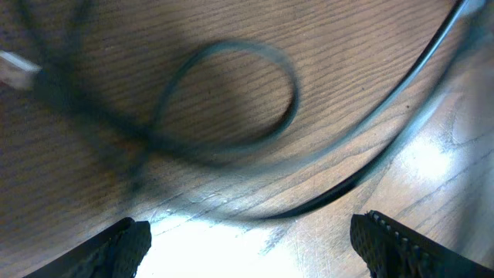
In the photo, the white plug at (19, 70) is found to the left of the gripper.
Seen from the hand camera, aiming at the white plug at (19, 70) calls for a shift up.
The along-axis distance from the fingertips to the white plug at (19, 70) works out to 4 centimeters.
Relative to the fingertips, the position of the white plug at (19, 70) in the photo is higher.
